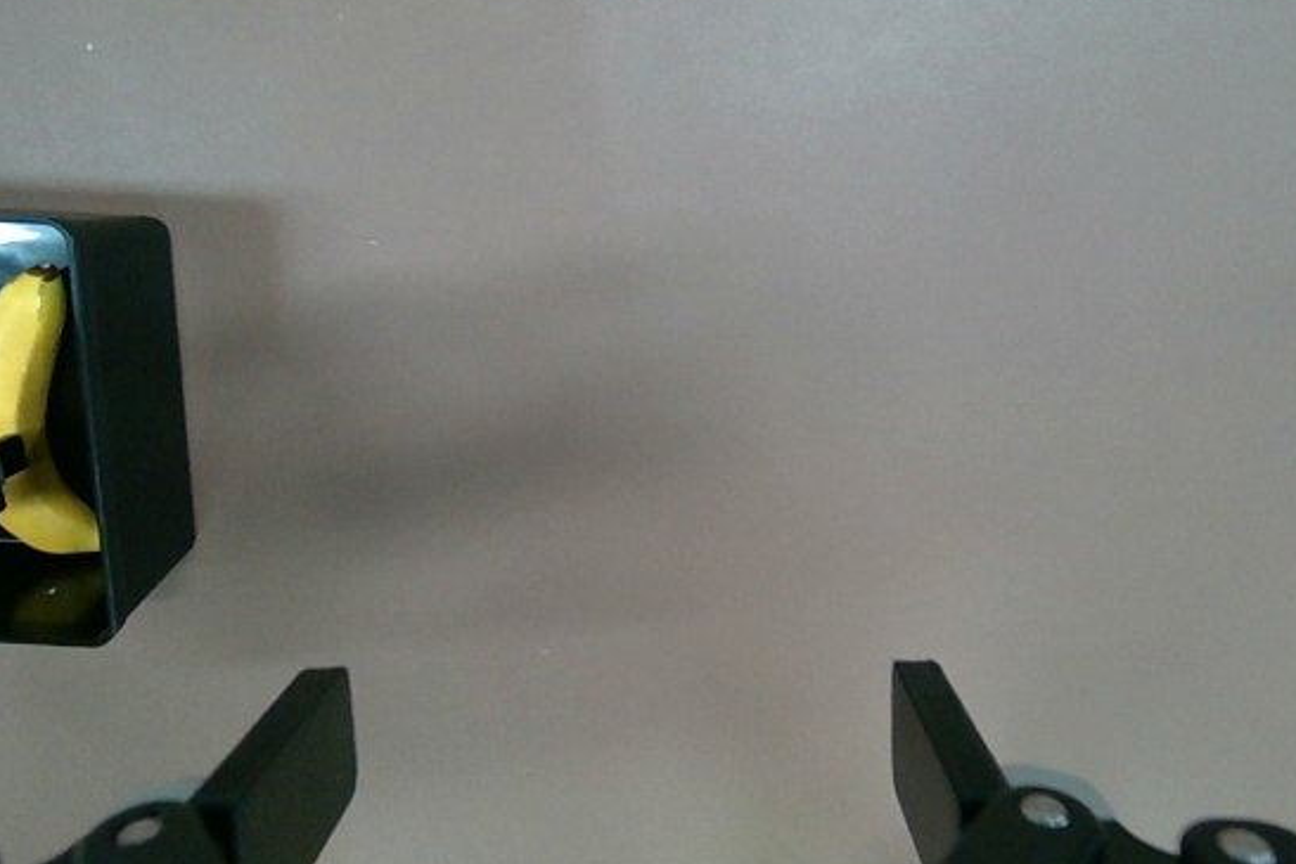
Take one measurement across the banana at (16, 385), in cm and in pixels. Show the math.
True size ≈ 15.9 cm
Opposite edges: (3, 287), (39, 548)
Size in pixels = √((39 - 3)² + (548 - 287)²) = 263 px
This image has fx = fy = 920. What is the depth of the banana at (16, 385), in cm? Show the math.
Depth = focal length · true size / size in pixels = 920 · 15.9 / 263 = 55.6 cm
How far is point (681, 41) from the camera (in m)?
0.521
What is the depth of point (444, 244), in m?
0.552
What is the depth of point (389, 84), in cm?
53.1
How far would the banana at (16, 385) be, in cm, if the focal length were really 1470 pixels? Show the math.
Depth = focal length · true size / size in pixels = 1470 · 15.9 / 263 = 88.9 cm
